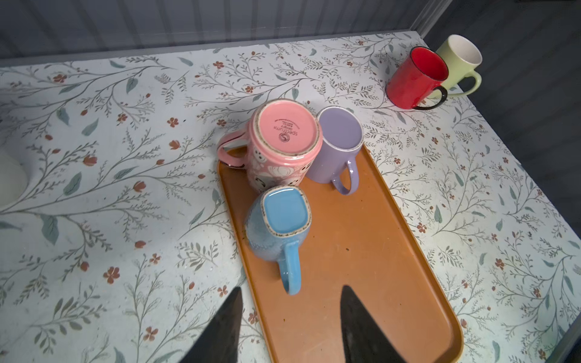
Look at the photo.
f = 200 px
<question>Operator question: is the orange tray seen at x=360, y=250 to the gripper's left in this view? (Y/N)</question>
<answer>N</answer>
<question>If the end effector travels 0.08 m straight along where it's pointed, does it stop short of the pink ghost-print mug? (Y/N)</question>
<answer>Y</answer>
<question>Does the TCP fall short of the orange tray after 0.3 m along its heading? (Y/N)</question>
<answer>N</answer>
<question>Tell me if the tool tip is pointed at the pink ghost-print mug with no more than 0.01 m of miss. (Y/N)</question>
<answer>N</answer>
